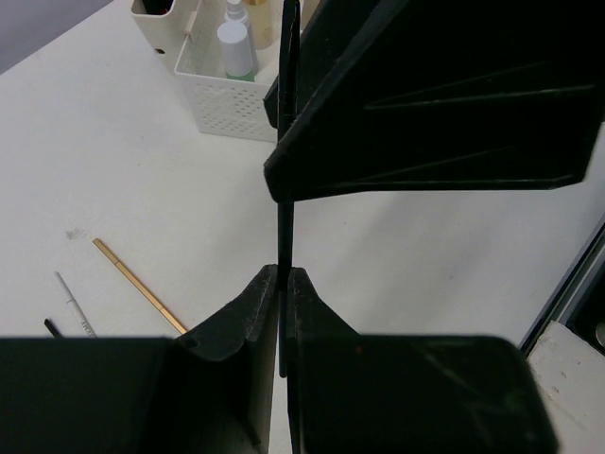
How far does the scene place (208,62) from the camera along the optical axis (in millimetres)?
452

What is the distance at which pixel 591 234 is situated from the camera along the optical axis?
1.370 ft

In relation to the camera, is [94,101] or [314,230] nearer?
[314,230]

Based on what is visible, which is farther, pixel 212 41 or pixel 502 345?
pixel 212 41

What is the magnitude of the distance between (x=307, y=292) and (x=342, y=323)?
0.02 meters

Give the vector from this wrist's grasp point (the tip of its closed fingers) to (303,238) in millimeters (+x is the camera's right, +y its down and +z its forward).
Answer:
(11, -10, 262)

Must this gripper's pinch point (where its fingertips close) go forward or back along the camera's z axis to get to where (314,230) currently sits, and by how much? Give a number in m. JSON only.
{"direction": "forward", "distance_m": 0.266}

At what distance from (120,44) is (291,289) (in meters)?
0.54

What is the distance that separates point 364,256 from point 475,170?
31.3 centimetres

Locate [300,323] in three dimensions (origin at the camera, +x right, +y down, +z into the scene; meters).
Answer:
(0.000, 0.022, 0.088)

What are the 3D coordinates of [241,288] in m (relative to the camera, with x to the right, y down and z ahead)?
(-0.060, 0.058, 0.391)

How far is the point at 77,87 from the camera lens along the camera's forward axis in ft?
1.57

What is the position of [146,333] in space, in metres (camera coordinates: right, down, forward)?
(-0.155, 0.102, 0.374)

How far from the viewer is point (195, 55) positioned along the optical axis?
0.41m

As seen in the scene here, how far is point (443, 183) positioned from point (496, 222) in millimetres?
374

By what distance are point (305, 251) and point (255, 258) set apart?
5.5 centimetres

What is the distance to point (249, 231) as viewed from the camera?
41.4 cm

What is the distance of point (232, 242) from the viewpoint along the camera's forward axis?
0.41 m

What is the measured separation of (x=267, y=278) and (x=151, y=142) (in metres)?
0.39

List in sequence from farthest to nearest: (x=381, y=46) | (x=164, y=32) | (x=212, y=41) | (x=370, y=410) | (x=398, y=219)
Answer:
1. (x=212, y=41)
2. (x=398, y=219)
3. (x=164, y=32)
4. (x=381, y=46)
5. (x=370, y=410)

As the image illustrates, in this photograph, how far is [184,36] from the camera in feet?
1.25

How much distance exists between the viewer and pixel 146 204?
423 millimetres

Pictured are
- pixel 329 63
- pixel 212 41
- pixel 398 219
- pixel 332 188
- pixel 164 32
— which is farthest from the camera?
pixel 212 41

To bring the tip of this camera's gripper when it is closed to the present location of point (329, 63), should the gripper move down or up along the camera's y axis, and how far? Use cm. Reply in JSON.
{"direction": "up", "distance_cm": 7.7}

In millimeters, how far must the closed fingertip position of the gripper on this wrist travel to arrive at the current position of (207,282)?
262

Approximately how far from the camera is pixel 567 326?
0.38m
